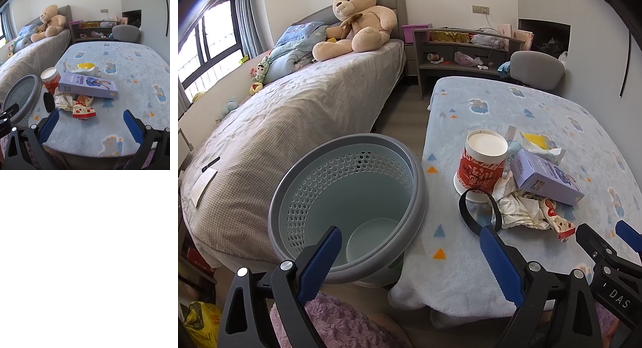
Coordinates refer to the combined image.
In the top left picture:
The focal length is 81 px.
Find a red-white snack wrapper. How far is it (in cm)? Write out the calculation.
Position in the image: (84, 110)
Endpoints: (73, 106), (94, 109)
Size in the image = √((94 - 73)² + (109 - 106)²) = 21 px
Physical size ≈ 4.4 cm
Depth = focal length × physical size / size in the image = 81 × 4.4 / 21 = 17.0 cm
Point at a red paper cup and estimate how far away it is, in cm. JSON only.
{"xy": [50, 79], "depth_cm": 19.6}
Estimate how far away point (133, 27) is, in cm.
61.9
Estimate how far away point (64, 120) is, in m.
0.190
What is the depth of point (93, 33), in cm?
114.3
